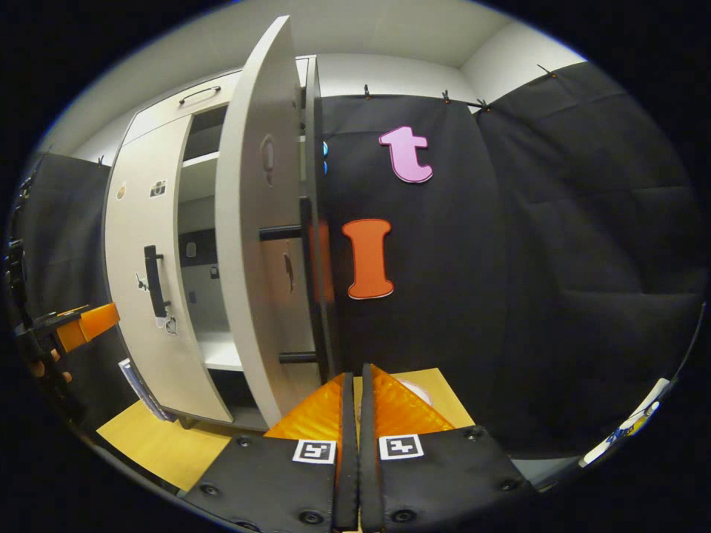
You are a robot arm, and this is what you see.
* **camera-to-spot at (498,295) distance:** 34.8 inches.
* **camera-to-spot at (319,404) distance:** 3.8 inches.
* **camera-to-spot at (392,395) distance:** 4.1 inches.
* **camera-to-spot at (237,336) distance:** 5.1 inches.
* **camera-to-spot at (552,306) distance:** 25.9 inches.
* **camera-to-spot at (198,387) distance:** 15.1 inches.
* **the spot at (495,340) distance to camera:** 35.1 inches.
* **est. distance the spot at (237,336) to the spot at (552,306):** 38.6 inches.
